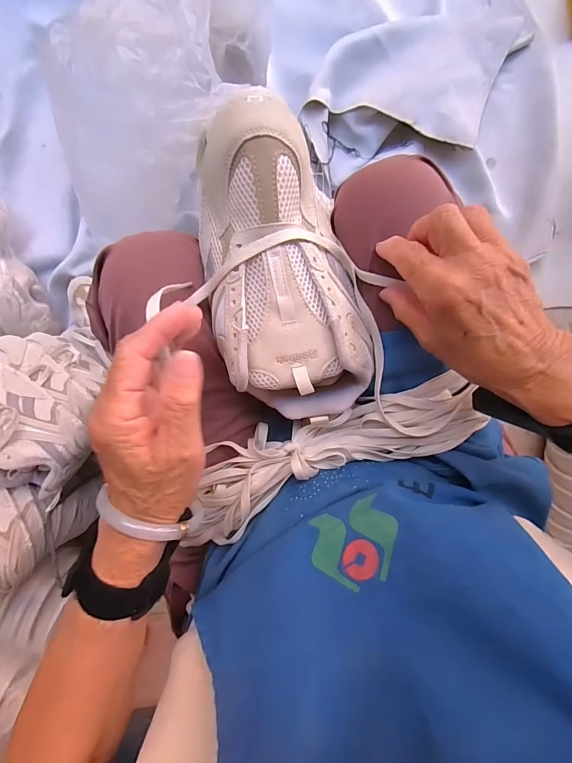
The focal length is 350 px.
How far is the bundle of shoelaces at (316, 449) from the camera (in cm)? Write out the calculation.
Opposite edges: (192, 507), (473, 386)
True size ~ 27.4 cm
Size in the image = sqrt((473 - 192)**2 + (507 - 386)**2) = 306 px
Depth = focal length * true size / size in the image = 350 * 27.4 / 306 = 31.3 cm
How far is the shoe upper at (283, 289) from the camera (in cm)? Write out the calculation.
Opposite edges: (235, 96), (329, 416)
True size ~ 25.1 cm
Size in the image = sqrt((329 - 235)**2 + (416 - 96)**2) = 334 px
Depth = focal length * true size / size in the image = 350 * 25.1 / 334 = 26.3 cm
